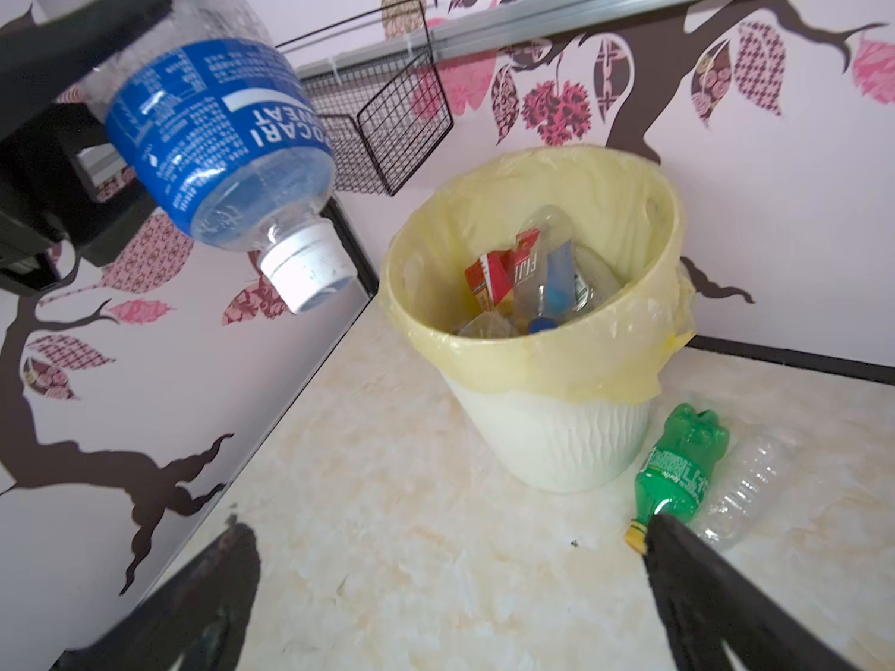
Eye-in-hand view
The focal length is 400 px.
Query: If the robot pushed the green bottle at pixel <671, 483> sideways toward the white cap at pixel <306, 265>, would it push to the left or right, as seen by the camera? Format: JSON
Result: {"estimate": "left"}
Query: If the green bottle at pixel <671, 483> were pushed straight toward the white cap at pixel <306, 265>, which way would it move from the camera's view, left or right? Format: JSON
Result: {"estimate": "left"}
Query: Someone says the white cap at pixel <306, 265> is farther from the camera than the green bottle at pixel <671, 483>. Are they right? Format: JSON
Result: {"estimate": "no"}
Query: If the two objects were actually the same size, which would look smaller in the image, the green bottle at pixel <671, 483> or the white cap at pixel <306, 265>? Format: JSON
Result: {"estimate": "the green bottle"}
